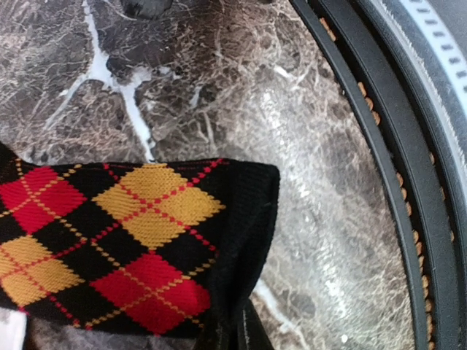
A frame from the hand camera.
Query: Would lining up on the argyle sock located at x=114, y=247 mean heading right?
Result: No.
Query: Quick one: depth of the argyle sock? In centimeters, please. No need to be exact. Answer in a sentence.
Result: It's about 9 centimetres away.
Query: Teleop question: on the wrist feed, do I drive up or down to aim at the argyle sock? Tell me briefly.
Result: Needs to go up.
